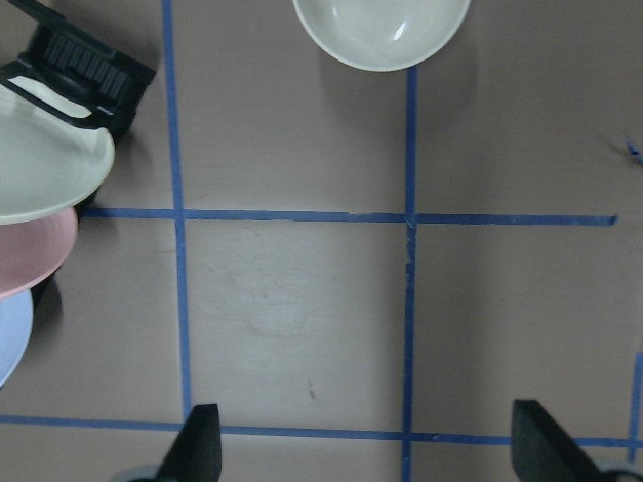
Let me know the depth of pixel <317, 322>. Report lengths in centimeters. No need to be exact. 50 cm
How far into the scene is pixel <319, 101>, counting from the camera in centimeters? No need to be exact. 47 cm
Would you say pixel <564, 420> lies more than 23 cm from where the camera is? Yes
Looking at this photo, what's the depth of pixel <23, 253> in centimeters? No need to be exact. 43 cm
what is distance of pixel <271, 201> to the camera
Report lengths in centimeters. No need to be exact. 49 cm
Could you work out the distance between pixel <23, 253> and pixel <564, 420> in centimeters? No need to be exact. 56 cm
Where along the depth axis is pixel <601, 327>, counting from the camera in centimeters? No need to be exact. 49 cm
